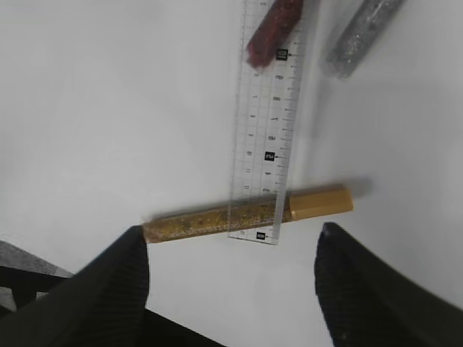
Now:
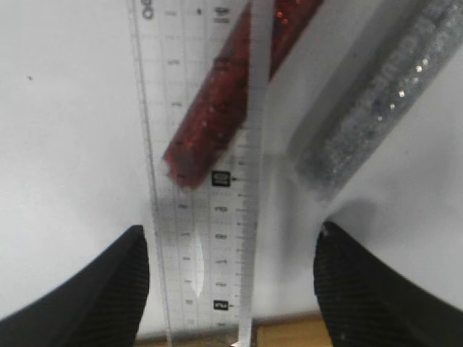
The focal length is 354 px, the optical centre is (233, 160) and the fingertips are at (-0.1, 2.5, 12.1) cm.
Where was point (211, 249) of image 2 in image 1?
[269, 109]
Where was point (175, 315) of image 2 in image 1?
[238, 165]
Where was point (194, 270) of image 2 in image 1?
[256, 125]
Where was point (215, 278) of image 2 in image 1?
[268, 133]
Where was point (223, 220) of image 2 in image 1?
[279, 86]
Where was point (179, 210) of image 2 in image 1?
[253, 78]
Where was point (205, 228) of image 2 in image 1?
[267, 92]
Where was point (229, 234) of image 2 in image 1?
[282, 97]
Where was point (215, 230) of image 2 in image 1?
[273, 94]
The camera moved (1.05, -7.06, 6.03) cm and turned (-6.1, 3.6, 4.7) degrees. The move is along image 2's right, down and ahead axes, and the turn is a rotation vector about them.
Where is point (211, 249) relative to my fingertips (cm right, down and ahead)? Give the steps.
Match in image 1: (269, 109)
Lens distortion: small
Without the rotation = (269, 109) rotated by (6.1, -3.6, -4.7) degrees = (241, 68)
Disparity in y = 68 - 249 = -181 px
Pixels from centre = 68 - 160 = -92 px
Depth = (focal length * move down - pixels from centre * move ahead) / disparity = (354 * (-7.06) - (-92) * 6.03) / (-181) = (-2499.24 - (-554.76)) / (-181) = -1944.48 / (-181) = 10.7 cm
Right of the camera = (x - centre x) * depth / focal length = (211 - 233) * 10.7 / 354 = -0.7 cm
Down from the camera = (y - centre y) * depth / focal length = (249 - 160) * 10.7 / 354 = 2.7 cm
From the fingertips = (right, down, depth) - fingertips = (-0.7, 2.7, 10.7) - (-0.1, 2.5, 12.1) = (-0.6, 0.2, -1.4) cm
If I closed now, would that point be between the fingertips? yes
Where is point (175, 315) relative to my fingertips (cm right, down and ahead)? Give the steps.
Match in image 1: (238, 165)
Lens distortion: small
Without the rotation = (238, 165) rotated by (6.1, -3.6, -4.7) degrees = (215, 128)
Disparity in y = 128 - 315 = -187 px
Pixels from centre = 128 - 160 = -32 px
Depth = (focal length * move down - pixels from centre * move ahead) / disparity = (354 * (-7.06) - (-32) * 6.03) / (-187) = (-2499.24 - (-192.96)) / (-187) = -2306.28 / (-187) = 12.3 cm
Right of the camera = (x - centre x) * depth / focal length = (175 - 233) * 12.3 / 354 = -2.0 cm
Down from the camera = (y - centre y) * depth / focal length = (315 - 160) * 12.3 / 354 = 5.4 cm
From the fingertips = (right, down, depth) - fingertips = (-2.0, 5.4, 12.3) - (-0.1, 2.5, 12.1) = (-1.9, 2.9, 0.2) cm
If I closed now, would that point be between the fingertips? no
